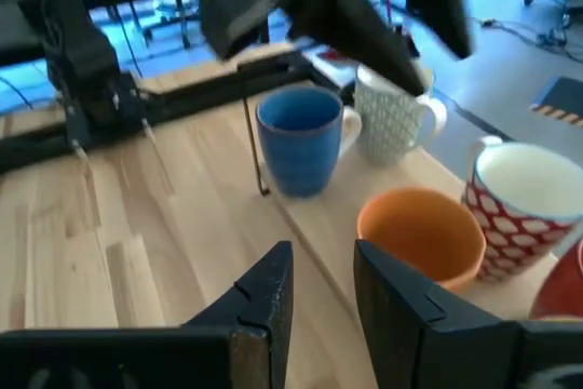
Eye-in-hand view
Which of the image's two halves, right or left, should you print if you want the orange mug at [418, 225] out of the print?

left

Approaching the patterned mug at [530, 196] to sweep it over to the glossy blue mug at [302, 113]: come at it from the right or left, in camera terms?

right

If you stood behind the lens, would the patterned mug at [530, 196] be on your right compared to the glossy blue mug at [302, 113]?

yes

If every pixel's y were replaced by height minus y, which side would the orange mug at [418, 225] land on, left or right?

right

